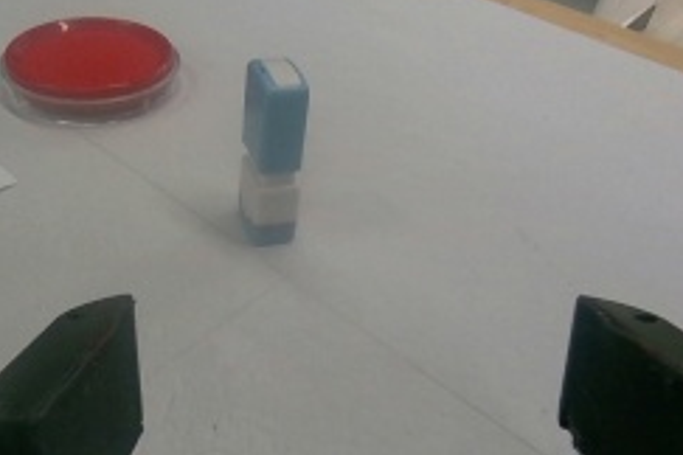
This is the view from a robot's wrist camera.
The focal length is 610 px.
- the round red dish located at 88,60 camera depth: 11.0 inches
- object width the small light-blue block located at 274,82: 0.8 inches
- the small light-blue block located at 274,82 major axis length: 1.3 inches
